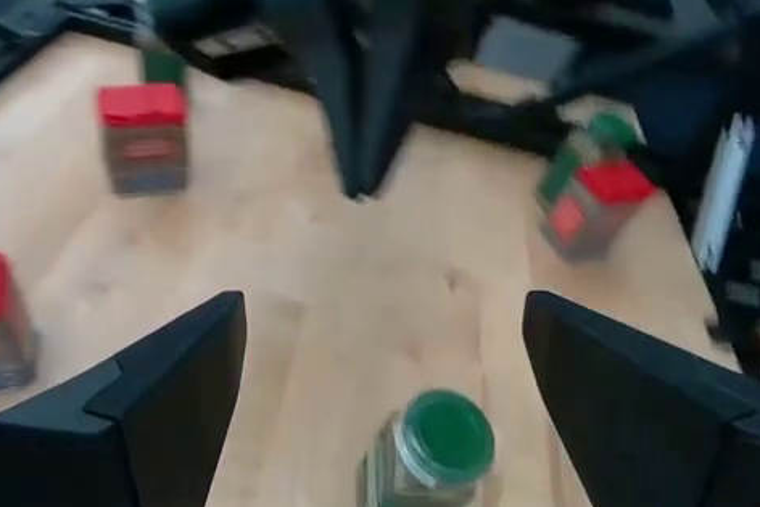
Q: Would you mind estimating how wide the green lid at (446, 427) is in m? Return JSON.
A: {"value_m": 0.042}
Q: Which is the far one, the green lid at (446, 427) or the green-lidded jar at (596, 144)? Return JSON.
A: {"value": "green-lidded jar"}
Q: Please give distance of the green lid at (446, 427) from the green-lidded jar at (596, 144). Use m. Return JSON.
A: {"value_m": 0.343}
